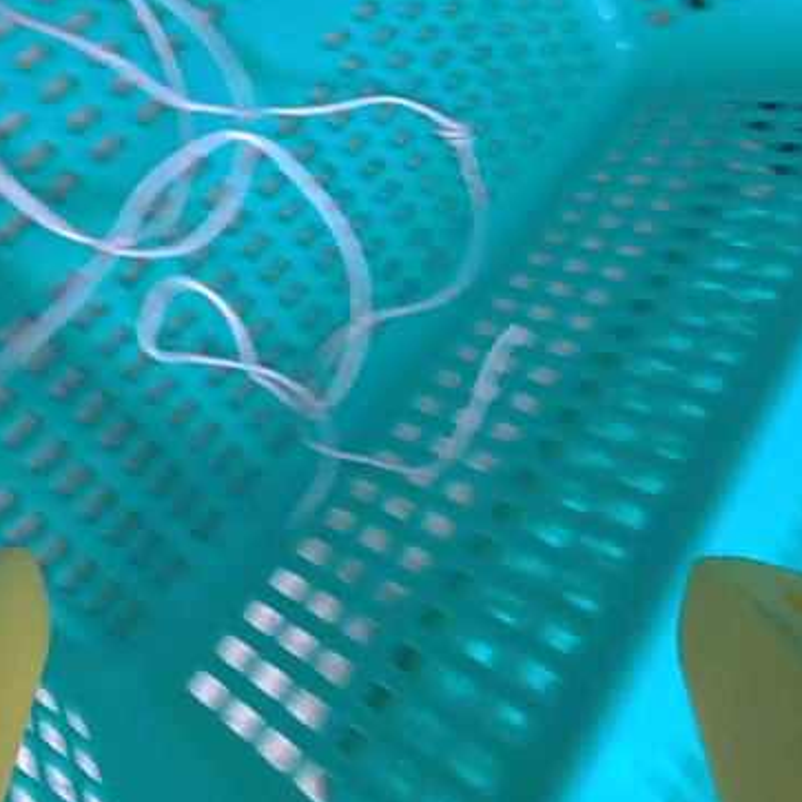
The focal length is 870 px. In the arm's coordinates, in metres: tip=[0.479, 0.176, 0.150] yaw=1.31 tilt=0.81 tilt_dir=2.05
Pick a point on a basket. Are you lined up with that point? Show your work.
Basket: pixel (705, 16)
Going straight down, the gripper lands at: (12, 442)
Gap right in the image ~ 0.226 m
Gap up in the image ~ 0.136 m
Image right, in the arm's axes = (cos(yaw), sin(yaw)) = (cos(1.31), sin(1.31)) = (0.258, 0.966)
Image up, in the arm's axes = (-sin(yaw), cos(yaw)) = (-0.966, 0.258)
Move = gap right * image right + gap up * image up = 0.226 * (0.258, 0.966) + 0.136 * (-0.966, 0.258) = (-0.073, 0.253) m
New position = tip + move = (0.479, 0.176) + (-0.073, 0.253) = (0.406, 0.429) m
Length of the move = sqrt((-0.073)**2 + 0.253**2) = 0.263 m
Lined up (within 0.02 m)? 0.263 >= 0.02, so no
